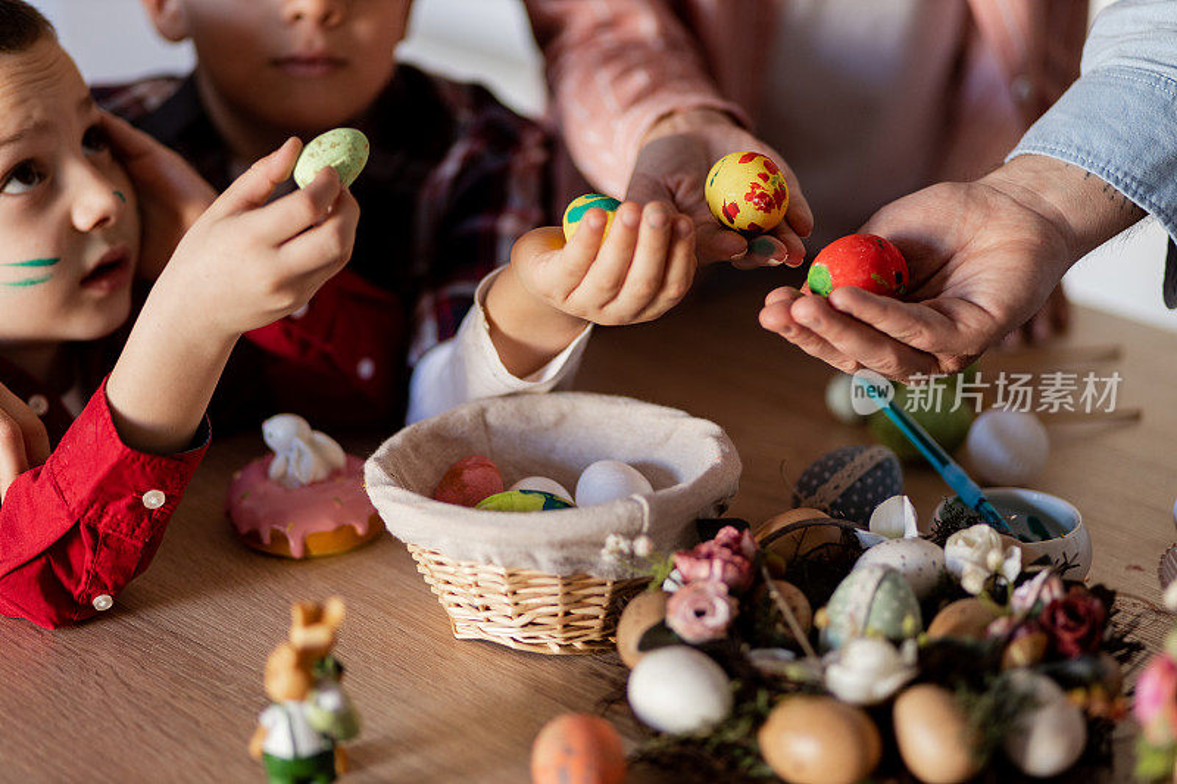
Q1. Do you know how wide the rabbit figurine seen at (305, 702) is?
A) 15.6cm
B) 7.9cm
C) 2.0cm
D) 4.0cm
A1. D

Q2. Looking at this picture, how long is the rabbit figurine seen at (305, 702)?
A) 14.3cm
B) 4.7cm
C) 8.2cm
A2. C

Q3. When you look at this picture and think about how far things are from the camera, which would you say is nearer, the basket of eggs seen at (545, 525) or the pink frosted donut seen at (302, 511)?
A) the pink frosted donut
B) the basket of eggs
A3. B

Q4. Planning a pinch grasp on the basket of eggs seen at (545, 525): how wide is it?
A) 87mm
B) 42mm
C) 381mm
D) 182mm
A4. D

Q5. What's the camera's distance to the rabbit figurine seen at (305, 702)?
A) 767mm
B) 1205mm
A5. A

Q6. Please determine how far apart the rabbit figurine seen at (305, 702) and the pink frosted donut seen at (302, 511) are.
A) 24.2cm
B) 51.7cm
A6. A

